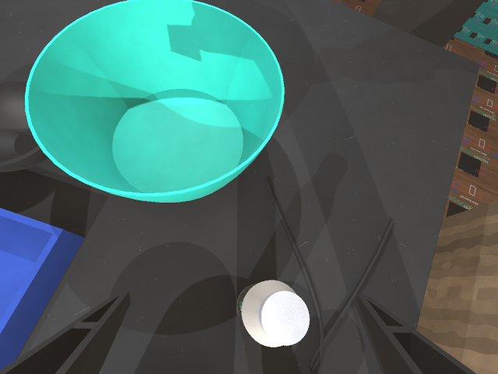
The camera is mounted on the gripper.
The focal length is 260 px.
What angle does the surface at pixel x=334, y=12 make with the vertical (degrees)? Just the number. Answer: 90
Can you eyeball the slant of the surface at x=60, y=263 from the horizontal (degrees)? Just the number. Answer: 90
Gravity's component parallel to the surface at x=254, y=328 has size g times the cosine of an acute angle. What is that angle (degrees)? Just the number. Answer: 19
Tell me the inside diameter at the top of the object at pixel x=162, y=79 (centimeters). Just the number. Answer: 24
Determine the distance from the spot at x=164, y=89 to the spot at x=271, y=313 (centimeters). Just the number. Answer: 35
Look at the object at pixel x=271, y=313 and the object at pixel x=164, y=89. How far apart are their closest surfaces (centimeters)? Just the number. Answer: 9
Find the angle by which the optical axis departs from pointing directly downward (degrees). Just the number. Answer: 22
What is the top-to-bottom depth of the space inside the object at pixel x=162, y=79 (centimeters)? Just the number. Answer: 11
